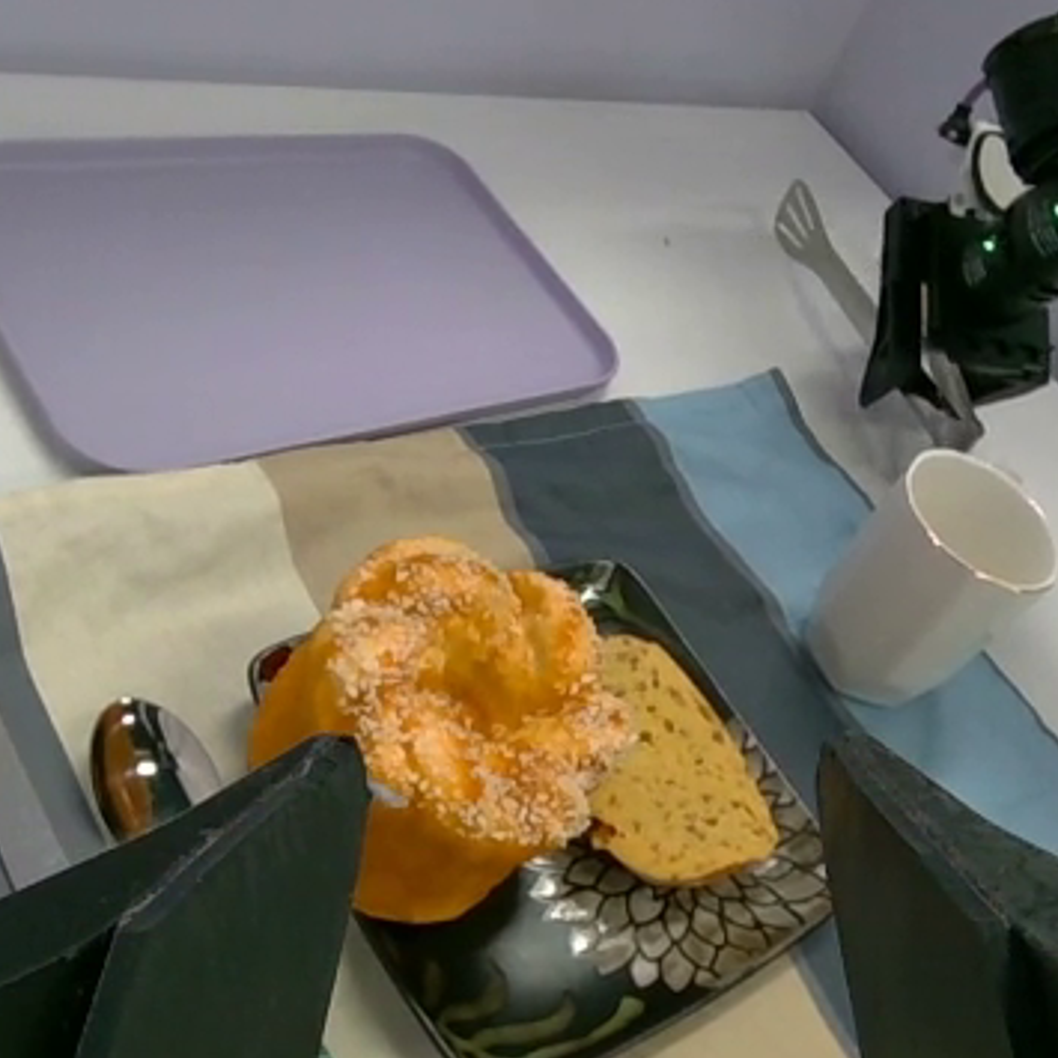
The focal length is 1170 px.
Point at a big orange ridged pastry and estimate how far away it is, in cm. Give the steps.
Position in the image: (454, 663)
Endpoints: (343, 582), (538, 852)
Apparent size = √((538 − 343)² + (852 − 582)²) = 333 px
True size ≈ 10.7 cm
Distance = focal length × true size ÷ apparent size = 1170 × 10.7 ÷ 333 = 37.6 cm
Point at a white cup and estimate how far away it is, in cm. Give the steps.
Position in the image: (970, 523)
Endpoints: (827, 678), (1018, 486)
Apparent size = √((1018 − 827)² + (678 − 486)²) = 271 px
True size ≈ 12.7 cm
Distance = focal length × true size ÷ apparent size = 1170 × 12.7 ÷ 271 = 54.8 cm
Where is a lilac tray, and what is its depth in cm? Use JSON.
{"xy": [195, 299], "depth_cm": 56.1}
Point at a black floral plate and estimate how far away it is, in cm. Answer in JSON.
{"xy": [579, 961], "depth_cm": 42.4}
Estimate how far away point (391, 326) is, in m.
0.61
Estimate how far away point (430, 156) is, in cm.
71.2
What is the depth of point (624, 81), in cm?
86.3
